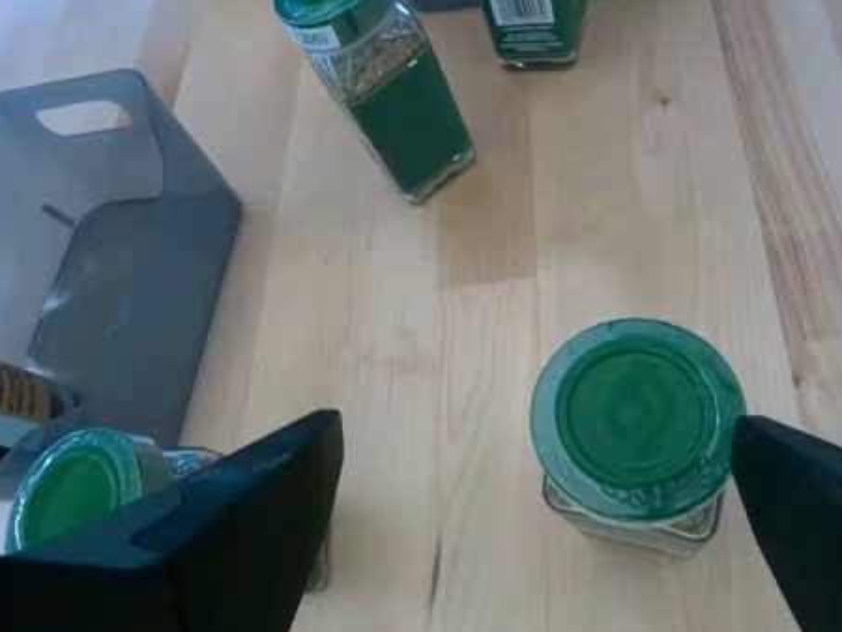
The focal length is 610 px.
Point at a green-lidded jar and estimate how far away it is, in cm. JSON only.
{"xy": [360, 36], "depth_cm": 21.7}
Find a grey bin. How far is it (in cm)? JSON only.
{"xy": [47, 255], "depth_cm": 35.2}
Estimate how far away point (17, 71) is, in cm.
45.4
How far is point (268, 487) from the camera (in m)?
0.081
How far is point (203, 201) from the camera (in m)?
0.299
